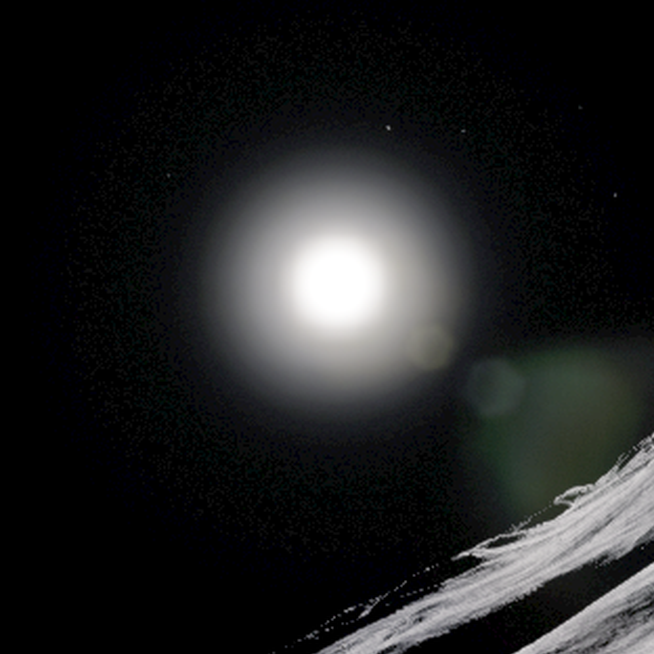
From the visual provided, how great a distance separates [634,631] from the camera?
52.3 meters

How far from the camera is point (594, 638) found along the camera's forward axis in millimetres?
57021

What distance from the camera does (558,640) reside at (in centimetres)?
6322

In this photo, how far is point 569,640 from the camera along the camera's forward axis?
60.9 metres
